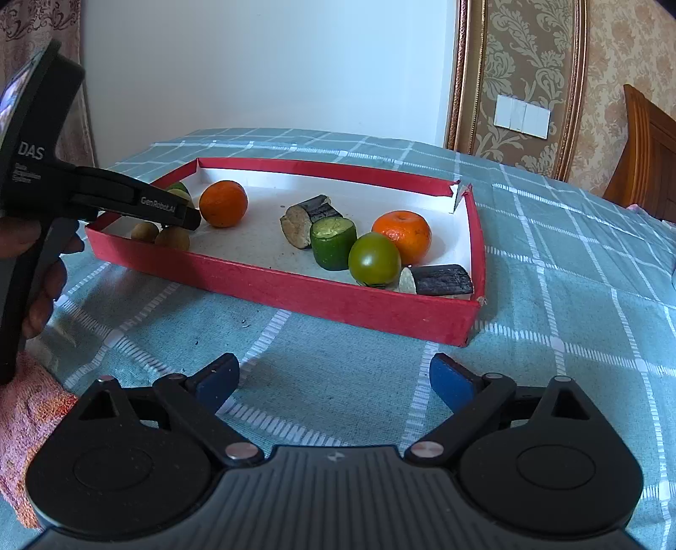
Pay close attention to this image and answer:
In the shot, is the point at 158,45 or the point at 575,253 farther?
the point at 158,45

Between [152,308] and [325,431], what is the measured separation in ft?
0.458

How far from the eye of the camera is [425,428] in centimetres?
13.0

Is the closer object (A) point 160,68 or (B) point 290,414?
(B) point 290,414

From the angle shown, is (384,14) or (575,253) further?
(384,14)

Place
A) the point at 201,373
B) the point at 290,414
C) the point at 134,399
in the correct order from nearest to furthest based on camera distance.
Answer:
the point at 134,399, the point at 201,373, the point at 290,414

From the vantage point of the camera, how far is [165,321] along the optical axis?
178 millimetres

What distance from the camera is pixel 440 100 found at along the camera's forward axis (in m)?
0.728

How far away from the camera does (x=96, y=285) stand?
0.201 meters

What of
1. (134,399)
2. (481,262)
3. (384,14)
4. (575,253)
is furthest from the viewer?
(384,14)

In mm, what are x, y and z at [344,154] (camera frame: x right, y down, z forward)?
(14, -199, 465)

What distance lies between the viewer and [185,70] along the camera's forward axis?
0.713 meters

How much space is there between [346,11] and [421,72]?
0.263 metres

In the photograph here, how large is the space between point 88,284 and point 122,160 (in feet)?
1.541

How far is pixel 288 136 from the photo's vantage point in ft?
1.889

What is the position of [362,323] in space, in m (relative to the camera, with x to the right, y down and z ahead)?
(0.015, 0.023, 0.176)

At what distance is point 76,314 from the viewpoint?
6.85 inches

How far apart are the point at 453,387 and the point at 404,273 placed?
0.260 feet

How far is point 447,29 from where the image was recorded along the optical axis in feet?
1.957

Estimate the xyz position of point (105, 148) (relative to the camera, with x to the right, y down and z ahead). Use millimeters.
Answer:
(-843, -491, 855)

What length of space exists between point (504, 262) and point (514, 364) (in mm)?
114

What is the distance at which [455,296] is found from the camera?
164 mm

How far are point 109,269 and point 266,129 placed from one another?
53.6 centimetres
